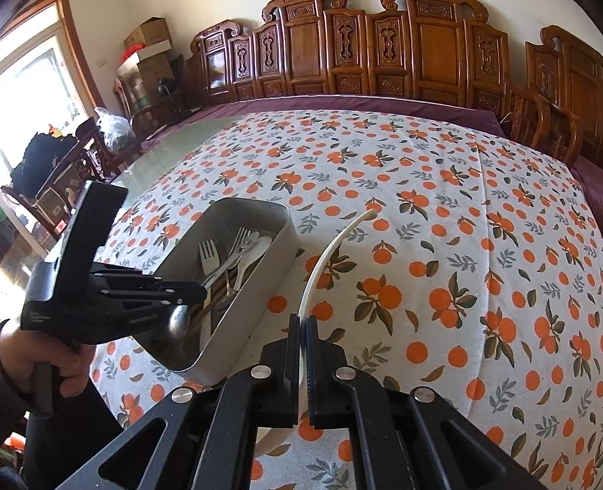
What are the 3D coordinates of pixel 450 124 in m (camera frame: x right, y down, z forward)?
(0.368, -0.306, 0.494)

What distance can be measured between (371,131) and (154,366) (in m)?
0.58

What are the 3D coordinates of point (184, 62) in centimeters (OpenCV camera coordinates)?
(-93.6, -149.6, 147.6)

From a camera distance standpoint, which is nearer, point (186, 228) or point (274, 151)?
point (186, 228)

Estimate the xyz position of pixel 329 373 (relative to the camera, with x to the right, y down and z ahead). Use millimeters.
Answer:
(10, 45, 79)

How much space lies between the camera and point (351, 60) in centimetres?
101.2

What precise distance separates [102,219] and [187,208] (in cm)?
32.1

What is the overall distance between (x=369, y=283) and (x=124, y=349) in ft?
1.05

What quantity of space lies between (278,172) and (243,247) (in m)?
0.20

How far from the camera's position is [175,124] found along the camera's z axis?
1.46 m

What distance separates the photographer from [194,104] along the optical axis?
5.496ft

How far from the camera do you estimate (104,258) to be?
0.39 m

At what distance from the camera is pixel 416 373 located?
0.597 feet

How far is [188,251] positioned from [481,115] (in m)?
1.19

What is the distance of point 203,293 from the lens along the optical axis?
0.796 feet

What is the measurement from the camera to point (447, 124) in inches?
19.45

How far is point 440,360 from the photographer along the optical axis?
0.18 m

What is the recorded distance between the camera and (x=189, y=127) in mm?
865

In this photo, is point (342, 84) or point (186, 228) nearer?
point (186, 228)

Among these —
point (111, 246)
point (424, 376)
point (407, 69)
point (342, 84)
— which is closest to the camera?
point (424, 376)

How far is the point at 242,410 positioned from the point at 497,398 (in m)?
0.23

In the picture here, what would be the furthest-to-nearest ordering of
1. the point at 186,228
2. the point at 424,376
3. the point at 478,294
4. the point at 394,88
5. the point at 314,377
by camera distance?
1. the point at 394,88
2. the point at 186,228
3. the point at 478,294
4. the point at 424,376
5. the point at 314,377

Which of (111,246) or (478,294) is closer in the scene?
(478,294)
